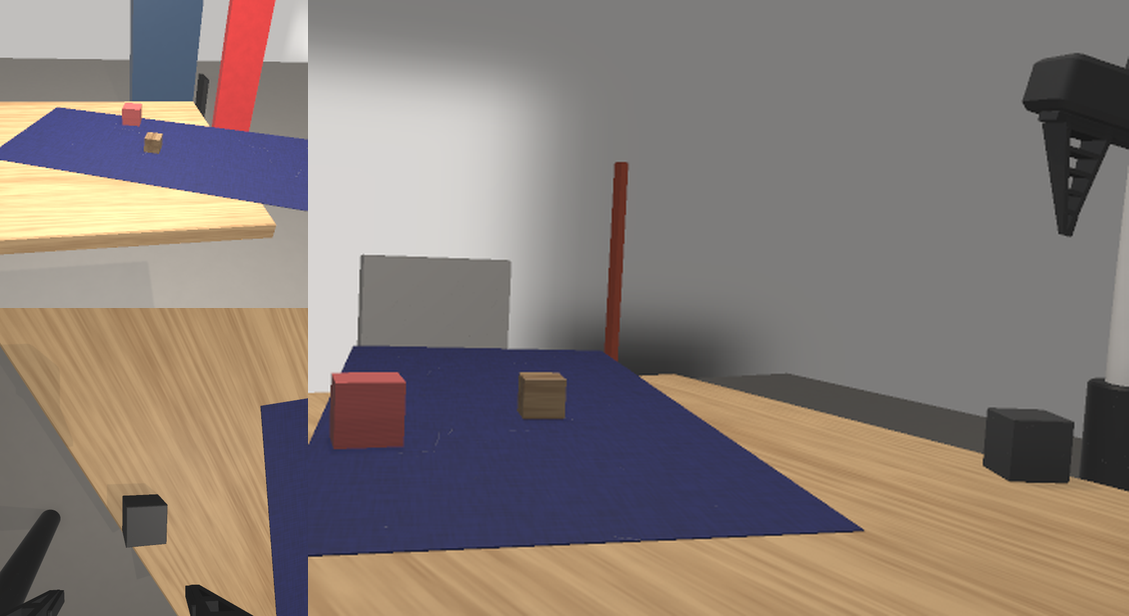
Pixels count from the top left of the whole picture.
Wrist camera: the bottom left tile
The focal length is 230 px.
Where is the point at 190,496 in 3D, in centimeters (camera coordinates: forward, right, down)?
(27.5, 4.4, 4.2)

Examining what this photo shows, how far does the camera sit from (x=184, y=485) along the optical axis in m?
0.27

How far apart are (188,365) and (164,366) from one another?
0.090 ft

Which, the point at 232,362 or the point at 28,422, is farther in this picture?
the point at 28,422

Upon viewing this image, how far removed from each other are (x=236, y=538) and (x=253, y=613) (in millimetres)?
121

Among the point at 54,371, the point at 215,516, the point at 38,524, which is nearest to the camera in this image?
the point at 54,371

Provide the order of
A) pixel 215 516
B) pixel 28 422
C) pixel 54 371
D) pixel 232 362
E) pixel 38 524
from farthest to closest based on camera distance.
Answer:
pixel 28 422, pixel 38 524, pixel 215 516, pixel 232 362, pixel 54 371

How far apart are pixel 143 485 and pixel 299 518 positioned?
228 mm

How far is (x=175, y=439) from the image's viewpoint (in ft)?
0.86

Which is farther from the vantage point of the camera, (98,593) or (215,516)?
(98,593)

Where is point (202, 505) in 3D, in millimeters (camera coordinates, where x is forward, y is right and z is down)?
(280, 60, 54)

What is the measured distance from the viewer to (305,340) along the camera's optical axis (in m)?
0.28

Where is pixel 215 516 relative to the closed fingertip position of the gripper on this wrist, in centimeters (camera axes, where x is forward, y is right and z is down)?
(18.2, 9.0, 0.9)

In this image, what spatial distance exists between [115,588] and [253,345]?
1235 millimetres

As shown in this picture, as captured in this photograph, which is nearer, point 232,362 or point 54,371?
point 54,371

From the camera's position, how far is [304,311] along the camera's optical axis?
277mm

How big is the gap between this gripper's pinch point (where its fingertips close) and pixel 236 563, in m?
0.25

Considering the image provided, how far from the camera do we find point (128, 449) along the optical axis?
0.25 meters

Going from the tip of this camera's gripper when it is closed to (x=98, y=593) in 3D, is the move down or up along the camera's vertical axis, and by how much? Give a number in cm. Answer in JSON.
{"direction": "down", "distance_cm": 60.3}

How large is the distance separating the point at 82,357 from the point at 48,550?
107.2 cm

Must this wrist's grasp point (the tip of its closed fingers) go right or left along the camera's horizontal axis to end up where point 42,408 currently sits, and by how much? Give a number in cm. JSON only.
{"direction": "left", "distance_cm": 9.7}

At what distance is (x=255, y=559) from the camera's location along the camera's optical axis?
309 mm

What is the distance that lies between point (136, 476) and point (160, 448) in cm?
4.2

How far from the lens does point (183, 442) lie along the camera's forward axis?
0.865ft

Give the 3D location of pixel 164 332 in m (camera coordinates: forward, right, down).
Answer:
(0.242, 0.011, -0.138)

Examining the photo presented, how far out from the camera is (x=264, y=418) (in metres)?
0.28

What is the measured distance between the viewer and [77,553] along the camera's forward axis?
3.602 feet
